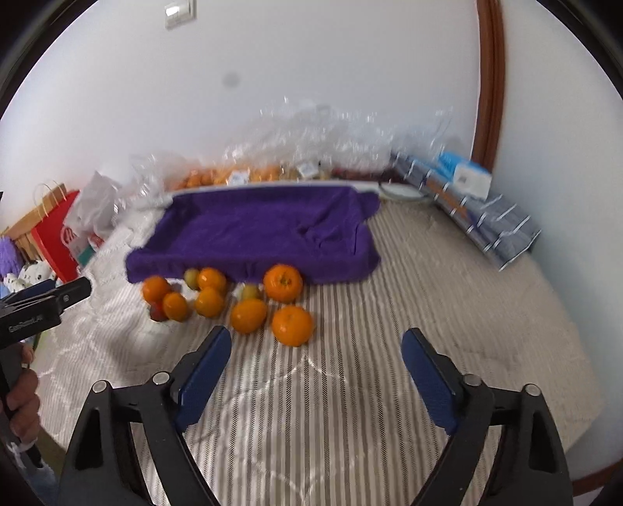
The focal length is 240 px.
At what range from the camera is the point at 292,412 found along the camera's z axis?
0.18 m

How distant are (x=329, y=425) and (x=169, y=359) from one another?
0.18 metres

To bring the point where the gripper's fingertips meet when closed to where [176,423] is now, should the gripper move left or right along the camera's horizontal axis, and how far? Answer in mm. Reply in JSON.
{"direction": "left", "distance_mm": 44}

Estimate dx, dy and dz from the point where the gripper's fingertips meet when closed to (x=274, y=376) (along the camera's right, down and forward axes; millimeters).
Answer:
(-40, 67, 75)

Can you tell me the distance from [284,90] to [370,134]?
23.3cm

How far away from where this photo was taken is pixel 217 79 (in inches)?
16.47

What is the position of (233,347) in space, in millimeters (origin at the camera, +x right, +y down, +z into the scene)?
(-86, 85, 226)

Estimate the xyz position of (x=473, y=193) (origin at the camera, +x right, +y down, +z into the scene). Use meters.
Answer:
(0.319, -0.145, 0.395)

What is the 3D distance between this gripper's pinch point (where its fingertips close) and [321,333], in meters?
0.12

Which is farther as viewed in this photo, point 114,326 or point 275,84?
point 275,84

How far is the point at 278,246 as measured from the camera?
0.34 meters

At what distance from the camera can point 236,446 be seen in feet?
0.49

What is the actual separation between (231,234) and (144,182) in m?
0.27

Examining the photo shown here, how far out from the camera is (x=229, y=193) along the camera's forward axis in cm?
43.0

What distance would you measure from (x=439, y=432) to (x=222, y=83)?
733mm

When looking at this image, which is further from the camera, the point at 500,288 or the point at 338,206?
the point at 338,206

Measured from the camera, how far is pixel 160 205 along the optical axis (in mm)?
448

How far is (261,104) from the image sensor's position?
47.6cm

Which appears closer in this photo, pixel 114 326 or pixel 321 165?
pixel 114 326

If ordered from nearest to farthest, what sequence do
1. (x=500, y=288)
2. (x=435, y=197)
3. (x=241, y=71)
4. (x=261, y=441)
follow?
(x=261, y=441) → (x=500, y=288) → (x=435, y=197) → (x=241, y=71)

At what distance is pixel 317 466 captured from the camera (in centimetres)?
14.1

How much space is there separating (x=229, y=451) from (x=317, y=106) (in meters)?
0.64

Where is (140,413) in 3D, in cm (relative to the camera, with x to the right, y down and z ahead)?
(-5.4, 4.6, 4.8)

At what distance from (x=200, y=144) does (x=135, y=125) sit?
24.0cm

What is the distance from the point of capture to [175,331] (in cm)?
23.8

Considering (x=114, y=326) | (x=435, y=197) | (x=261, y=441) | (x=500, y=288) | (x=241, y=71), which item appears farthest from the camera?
(x=241, y=71)

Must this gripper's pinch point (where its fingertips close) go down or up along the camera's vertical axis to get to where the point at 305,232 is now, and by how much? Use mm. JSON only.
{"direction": "up", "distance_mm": 85}
